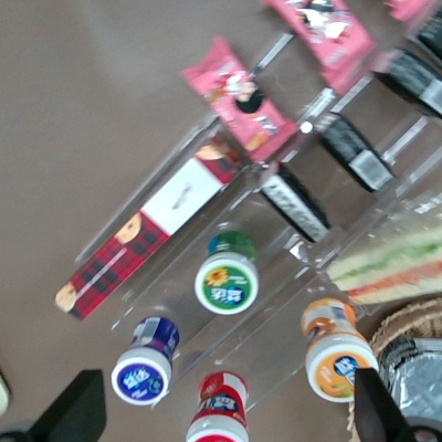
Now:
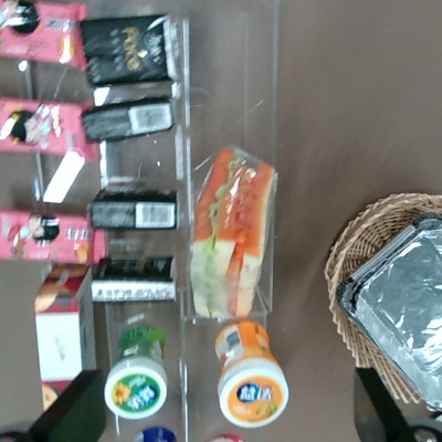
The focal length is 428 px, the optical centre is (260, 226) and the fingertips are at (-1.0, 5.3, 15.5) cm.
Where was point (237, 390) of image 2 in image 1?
[339, 356]
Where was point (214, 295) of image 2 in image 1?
[374, 269]
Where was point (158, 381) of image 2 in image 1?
[251, 293]
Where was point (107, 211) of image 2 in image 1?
[343, 135]
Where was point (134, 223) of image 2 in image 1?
[350, 161]
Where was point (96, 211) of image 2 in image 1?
[336, 127]
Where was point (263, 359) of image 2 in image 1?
[368, 347]
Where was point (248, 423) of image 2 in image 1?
[318, 390]
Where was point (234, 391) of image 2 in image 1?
[337, 356]
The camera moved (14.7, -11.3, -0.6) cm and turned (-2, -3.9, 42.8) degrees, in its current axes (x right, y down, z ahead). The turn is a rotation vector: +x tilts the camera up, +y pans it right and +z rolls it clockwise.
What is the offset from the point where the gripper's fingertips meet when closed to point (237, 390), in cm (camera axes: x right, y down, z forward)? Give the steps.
In image 1: (339, 356)
Lens distortion: small
Without the rotation = (339, 356) rotated by (2, 3.9, -42.8) degrees = (430, 244)
Shift in x = 430 - 237 = 193 px
Pixels from centre = 430 - 260 = 170 px
Depth = (focal length × move right - pixels from centre × move ahead) / shift = (428 × 14.7 - 170 × (-0.6)) / 193 = (6291.6 - (-102)) / 193 = 6393.6 / 193 = 33.1 cm
Right of the camera = (x - centre x) × depth / focal length = (237 - 260) × 33.1 / 428 = -1.8 cm
Down from the camera = (y - centre y) × depth / focal length = (390 - 226) × 33.1 / 428 = 12.7 cm
From the fingertips = (right, down, depth) - fingertips = (-1.8, 12.7, 33.1) - (-1.0, 5.3, 15.5) = (-0.8, 7.4, 17.6) cm
Between the fingers? no
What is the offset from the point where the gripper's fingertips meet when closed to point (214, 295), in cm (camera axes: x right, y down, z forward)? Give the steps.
In image 1: (374, 269)
Lens distortion: small
Without the rotation = (374, 269) rotated by (2, 3.9, -42.8) degrees = (397, 155)
Shift in x = 397 - 214 = 183 px
Pixels from centre = 397 - 260 = 137 px
Depth = (focal length × move right - pixels from centre × move ahead) / shift = (428 × 14.7 - 137 × (-0.6)) / 183 = (6291.6 - (-82.2)) / 183 = 6373.8 / 183 = 34.8 cm
Right of the camera = (x - centre x) × depth / focal length = (214 - 260) × 34.8 / 428 = -3.7 cm
Down from the camera = (y - centre y) × depth / focal length = (295 - 226) × 34.8 / 428 = 5.6 cm
From the fingertips = (right, down, depth) - fingertips = (-3.7, 5.6, 34.8) - (-1.0, 5.3, 15.5) = (-2.7, 0.3, 19.3) cm
Between the fingers? no
